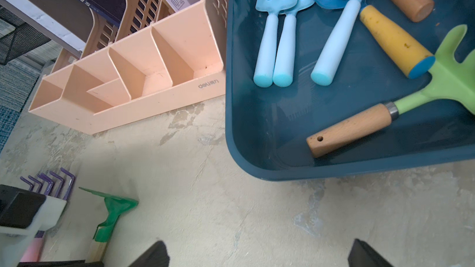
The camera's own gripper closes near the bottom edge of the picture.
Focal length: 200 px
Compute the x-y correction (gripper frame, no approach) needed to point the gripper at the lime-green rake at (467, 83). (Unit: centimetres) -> Move the gripper 18.6 cm right and 5.5 cm up.
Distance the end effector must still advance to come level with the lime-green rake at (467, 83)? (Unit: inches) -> About 4.7 in, forward only.
